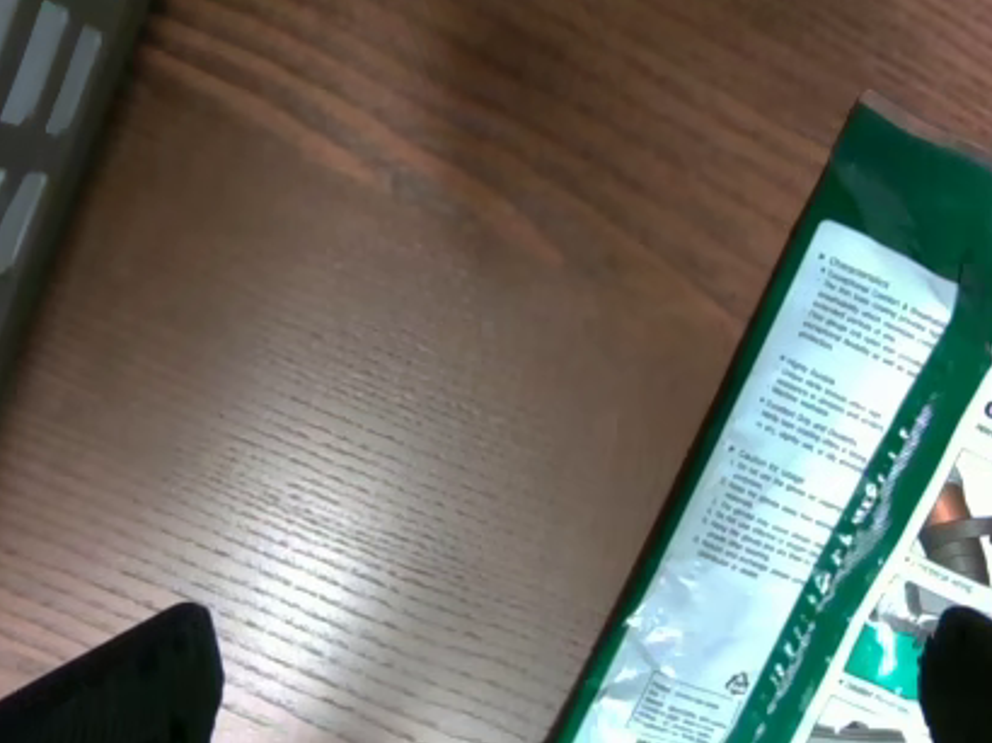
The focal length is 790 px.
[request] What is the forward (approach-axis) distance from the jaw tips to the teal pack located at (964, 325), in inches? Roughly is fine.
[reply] 7
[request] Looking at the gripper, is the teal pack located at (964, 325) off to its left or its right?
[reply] right
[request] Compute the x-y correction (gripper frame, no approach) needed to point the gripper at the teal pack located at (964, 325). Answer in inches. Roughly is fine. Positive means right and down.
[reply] [5, 1]
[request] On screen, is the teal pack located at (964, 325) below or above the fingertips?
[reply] above
